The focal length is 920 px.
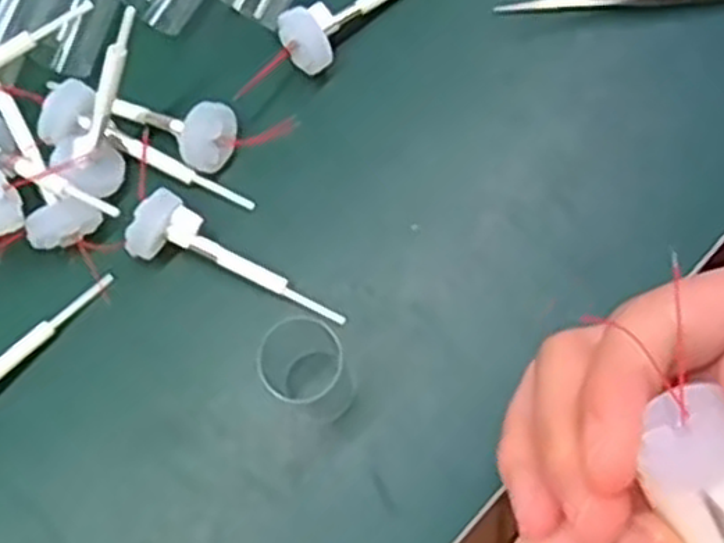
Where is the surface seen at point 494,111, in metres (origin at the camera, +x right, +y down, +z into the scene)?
(0.042, -0.051, 0.291)

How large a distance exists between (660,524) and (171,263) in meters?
0.17

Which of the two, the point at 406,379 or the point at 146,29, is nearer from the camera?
the point at 406,379

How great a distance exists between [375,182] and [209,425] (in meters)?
0.09

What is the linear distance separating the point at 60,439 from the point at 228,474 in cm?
5.0

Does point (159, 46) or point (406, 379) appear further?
point (159, 46)

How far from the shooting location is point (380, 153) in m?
0.29

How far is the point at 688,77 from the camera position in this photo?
294 mm

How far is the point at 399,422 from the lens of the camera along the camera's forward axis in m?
0.27

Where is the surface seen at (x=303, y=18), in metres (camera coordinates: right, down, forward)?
(-0.018, -0.078, 0.283)

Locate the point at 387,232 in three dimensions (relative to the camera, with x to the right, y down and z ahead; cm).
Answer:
(0.8, -1.2, 28.5)

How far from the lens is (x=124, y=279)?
0.925ft

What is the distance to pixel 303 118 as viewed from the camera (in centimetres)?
29.6

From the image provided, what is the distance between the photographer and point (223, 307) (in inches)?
11.00

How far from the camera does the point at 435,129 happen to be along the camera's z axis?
29.2cm

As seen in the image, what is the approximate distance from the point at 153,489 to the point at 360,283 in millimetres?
83

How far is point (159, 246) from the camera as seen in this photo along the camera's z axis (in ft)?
0.90

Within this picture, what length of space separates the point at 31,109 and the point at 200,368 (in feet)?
0.31

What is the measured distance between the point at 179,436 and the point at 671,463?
161mm

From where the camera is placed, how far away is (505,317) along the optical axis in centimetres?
27.6
